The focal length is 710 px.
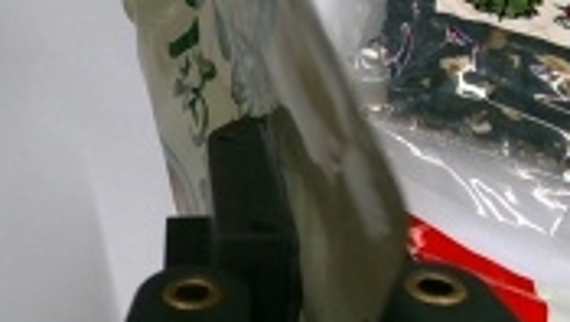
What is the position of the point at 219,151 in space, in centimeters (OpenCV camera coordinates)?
(-0.9, -0.1, 9.6)

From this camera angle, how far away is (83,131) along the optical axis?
0.947 feet

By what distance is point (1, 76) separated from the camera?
0.30 m

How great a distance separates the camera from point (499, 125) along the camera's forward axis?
0.29m

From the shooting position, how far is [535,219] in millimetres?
292

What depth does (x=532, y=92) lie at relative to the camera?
30.1 centimetres

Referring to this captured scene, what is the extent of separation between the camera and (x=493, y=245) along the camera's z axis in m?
0.29

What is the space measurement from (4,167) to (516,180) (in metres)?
0.20

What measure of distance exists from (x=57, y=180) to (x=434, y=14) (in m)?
0.17

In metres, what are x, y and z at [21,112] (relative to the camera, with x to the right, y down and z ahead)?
(-0.112, -0.021, 0.289)

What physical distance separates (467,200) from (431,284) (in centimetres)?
22.8

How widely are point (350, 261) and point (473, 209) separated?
224 mm

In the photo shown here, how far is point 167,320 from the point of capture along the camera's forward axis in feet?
0.21

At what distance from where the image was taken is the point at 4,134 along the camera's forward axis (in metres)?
0.28

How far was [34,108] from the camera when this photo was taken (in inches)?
11.47

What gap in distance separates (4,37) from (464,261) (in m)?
0.22

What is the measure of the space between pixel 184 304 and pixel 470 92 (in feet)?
0.81

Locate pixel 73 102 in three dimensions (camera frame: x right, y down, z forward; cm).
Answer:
(-9.1, -2.5, 29.5)
